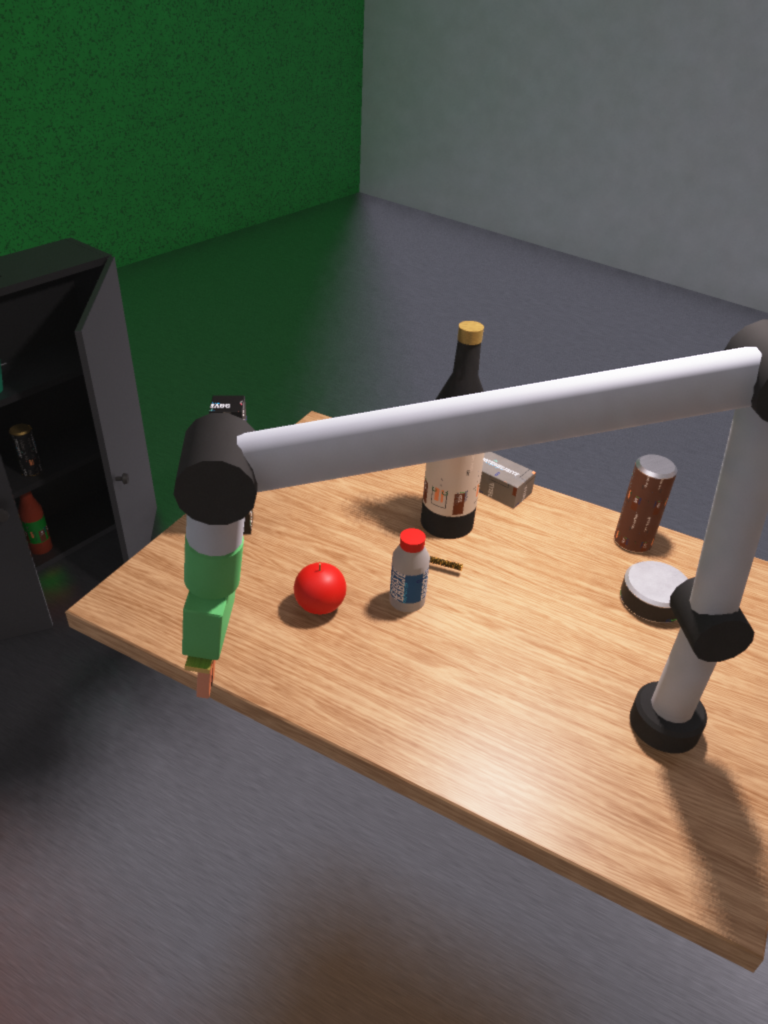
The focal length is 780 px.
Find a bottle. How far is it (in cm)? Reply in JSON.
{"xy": [409, 572], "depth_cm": 93.6}
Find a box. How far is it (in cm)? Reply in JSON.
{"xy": [505, 480], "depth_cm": 114.0}
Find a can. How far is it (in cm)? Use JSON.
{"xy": [651, 590], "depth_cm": 97.8}
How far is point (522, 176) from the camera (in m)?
4.30
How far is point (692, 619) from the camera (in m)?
0.74
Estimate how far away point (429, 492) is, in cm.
106.3
